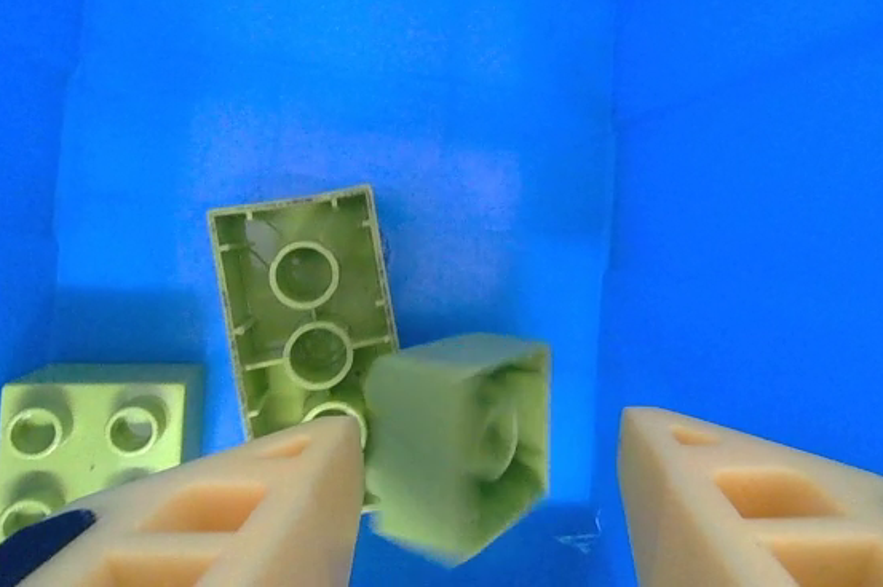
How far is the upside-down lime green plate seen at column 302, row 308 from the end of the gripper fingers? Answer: 48 mm
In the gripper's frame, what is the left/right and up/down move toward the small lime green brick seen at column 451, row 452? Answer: left 6 mm, down 10 mm
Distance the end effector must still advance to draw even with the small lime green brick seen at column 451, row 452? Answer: 7 mm
